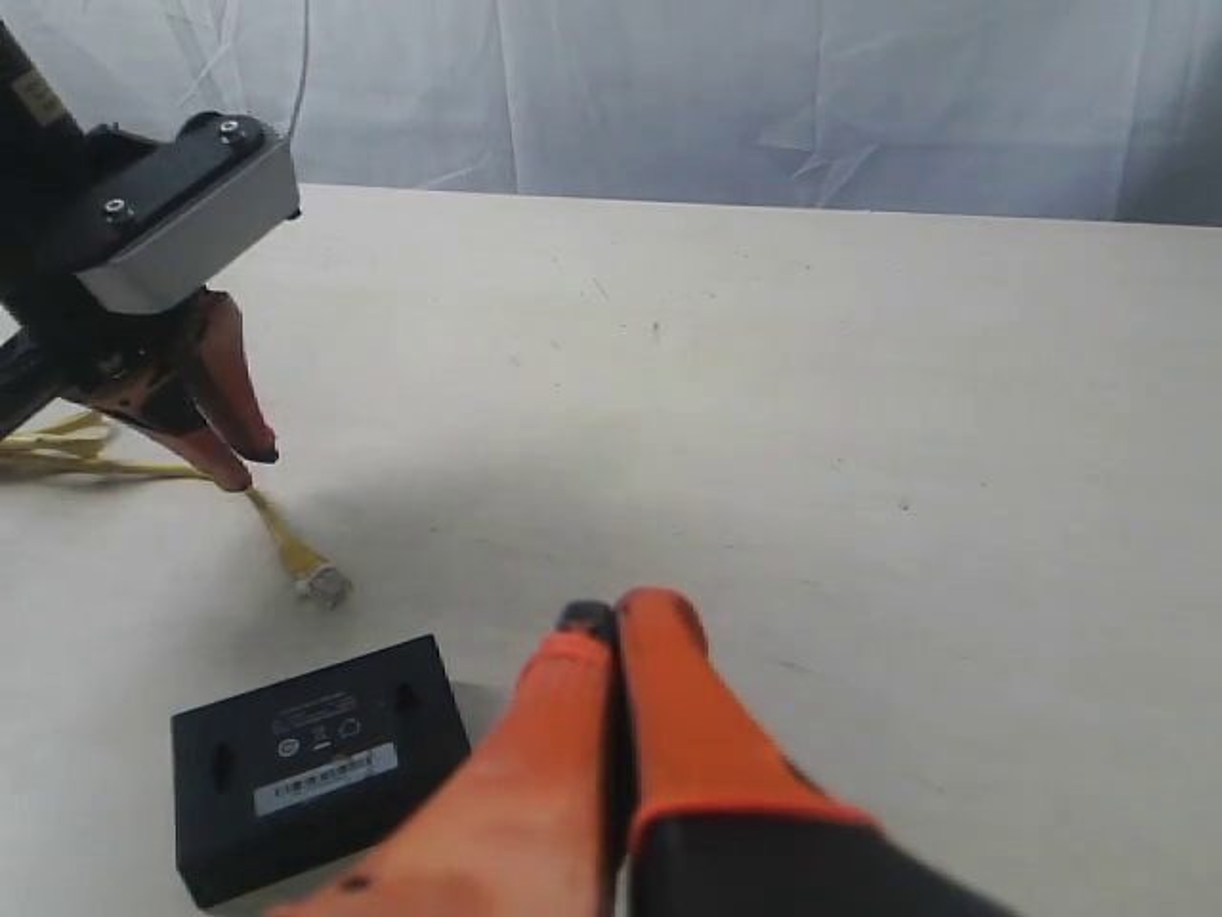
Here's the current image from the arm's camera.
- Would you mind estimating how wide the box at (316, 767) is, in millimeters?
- 59 mm
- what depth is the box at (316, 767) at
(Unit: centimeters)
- 28.0 cm
